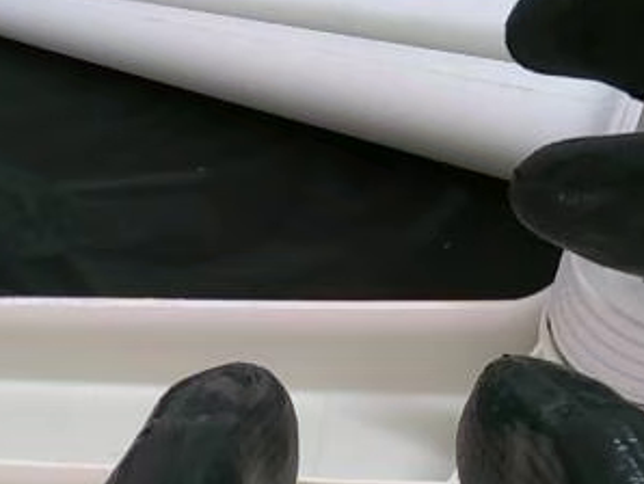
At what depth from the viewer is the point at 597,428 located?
0.072 meters

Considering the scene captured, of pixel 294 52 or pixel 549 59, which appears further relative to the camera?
pixel 294 52

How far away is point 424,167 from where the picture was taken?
34.3 centimetres

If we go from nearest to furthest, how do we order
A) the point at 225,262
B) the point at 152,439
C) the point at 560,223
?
the point at 152,439 < the point at 560,223 < the point at 225,262

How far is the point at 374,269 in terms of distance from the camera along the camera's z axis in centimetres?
30.2

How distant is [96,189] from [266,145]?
7.4 centimetres

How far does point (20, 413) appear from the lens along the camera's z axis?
0.766ft

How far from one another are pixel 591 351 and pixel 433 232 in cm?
14.2

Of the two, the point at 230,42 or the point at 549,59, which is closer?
the point at 549,59

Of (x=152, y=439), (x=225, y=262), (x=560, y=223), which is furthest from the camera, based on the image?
(x=225, y=262)

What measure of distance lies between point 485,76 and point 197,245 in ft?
0.387

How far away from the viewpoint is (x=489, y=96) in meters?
0.294

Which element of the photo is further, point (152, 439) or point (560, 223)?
point (560, 223)

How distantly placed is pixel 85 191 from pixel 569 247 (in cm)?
26.3

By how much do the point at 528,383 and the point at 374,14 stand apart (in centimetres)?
29.5

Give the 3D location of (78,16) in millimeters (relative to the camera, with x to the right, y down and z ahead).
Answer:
(-115, -105, 428)

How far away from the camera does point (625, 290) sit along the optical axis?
162 millimetres

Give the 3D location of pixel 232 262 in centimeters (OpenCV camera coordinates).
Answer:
(-3.3, 0.8, 31.8)

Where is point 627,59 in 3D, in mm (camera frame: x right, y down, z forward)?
(60, -35, 179)

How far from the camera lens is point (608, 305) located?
0.542 feet

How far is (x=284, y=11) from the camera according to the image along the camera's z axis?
0.382m

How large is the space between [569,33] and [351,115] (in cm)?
15.5

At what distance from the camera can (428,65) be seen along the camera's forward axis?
1.029 ft
